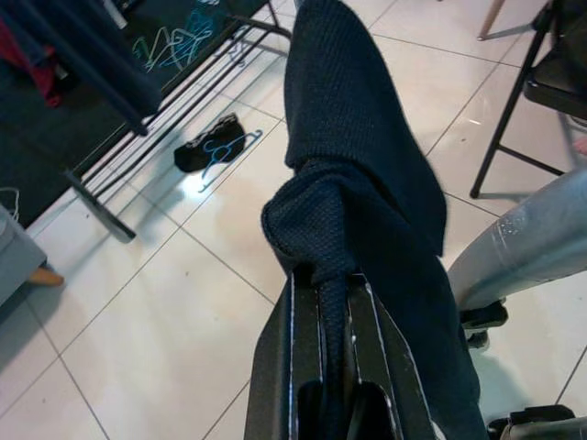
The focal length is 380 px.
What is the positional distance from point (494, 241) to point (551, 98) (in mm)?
453

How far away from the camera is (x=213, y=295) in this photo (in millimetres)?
1029

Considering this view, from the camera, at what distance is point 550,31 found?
82.1cm

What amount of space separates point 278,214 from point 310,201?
0.010 meters

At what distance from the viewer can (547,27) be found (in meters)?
0.714

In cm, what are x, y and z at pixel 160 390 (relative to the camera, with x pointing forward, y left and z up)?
(92.4, 33.6, -43.0)

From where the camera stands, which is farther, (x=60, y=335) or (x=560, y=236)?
(x=60, y=335)

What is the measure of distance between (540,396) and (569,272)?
0.522 metres

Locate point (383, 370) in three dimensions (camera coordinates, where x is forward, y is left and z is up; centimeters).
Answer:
(6.6, -1.6, -2.7)

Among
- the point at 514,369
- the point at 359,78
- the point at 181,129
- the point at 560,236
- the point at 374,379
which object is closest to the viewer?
the point at 374,379

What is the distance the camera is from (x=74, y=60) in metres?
0.964

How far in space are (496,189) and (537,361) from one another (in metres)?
0.446

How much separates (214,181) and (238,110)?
35.5cm

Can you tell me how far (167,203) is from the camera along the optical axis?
4.103 ft

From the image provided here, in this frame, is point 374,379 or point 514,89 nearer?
point 374,379

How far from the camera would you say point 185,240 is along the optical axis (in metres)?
1.151

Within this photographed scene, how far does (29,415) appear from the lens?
973 mm

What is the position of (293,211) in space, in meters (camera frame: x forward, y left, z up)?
(0.093, 0.000, 0.002)

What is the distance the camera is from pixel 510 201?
979mm

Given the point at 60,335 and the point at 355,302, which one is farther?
the point at 60,335

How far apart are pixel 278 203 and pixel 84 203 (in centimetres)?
144.7

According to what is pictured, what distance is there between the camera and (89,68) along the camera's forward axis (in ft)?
3.276

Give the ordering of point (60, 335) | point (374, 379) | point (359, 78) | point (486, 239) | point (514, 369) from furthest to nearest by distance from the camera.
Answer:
point (60, 335) > point (514, 369) > point (486, 239) > point (359, 78) > point (374, 379)
